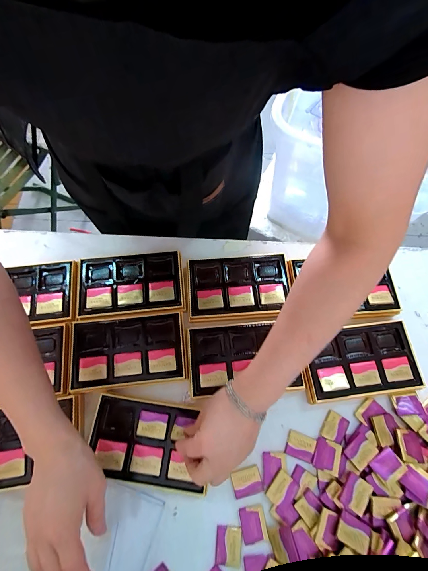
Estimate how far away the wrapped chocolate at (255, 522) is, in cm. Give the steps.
Edges: (248, 506), (254, 544)
Physical span ≈ 5.0 cm
Span in the image = √((254 − 248)² + (544 − 506)²) = 38 px
Focal length ≈ 290 px
Depth = focal length × physical span / span in the image = 290 × 5.0 / 38 = 38.2 cm
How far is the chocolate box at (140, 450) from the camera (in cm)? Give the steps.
Edges: (101, 396), (204, 494)
Physical span ≈ 19.2 cm
Span in the image = √((204 − 101)² + (494 − 396)²) = 142 px
Depth = focal length × physical span / span in the image = 290 × 19.2 / 142 = 39.2 cm
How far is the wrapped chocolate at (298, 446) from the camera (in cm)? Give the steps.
Edges: (286, 440), (314, 452)
Physical span ≈ 4.3 cm
Span in the image = √((314 − 286)² + (452 − 440)²) = 30 px
Depth = focal length × physical span / span in the image = 290 × 4.3 / 30 = 41.6 cm
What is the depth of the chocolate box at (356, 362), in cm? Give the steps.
Edges: (303, 375), (416, 359)
Physical span ≈ 17.4 cm
Span in the image = √((416 − 303)² + (375 − 359)²) = 114 px
Depth = focal length × physical span / span in the image = 290 × 17.4 / 114 = 44.3 cm
